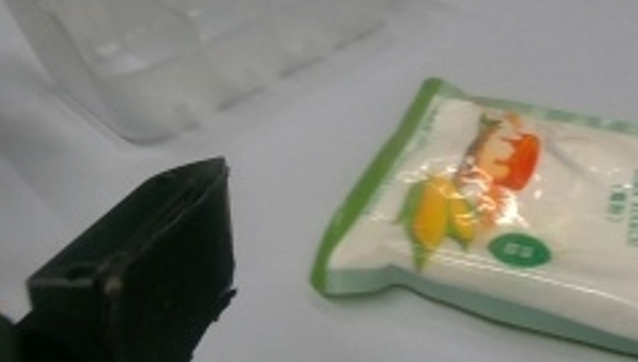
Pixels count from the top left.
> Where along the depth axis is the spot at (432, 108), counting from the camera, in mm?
318 mm.
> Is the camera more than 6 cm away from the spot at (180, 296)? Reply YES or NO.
YES.
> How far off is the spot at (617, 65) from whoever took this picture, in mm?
366 mm.
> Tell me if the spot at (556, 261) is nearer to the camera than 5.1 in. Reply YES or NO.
NO.
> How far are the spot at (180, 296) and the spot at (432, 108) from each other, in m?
0.259 m.
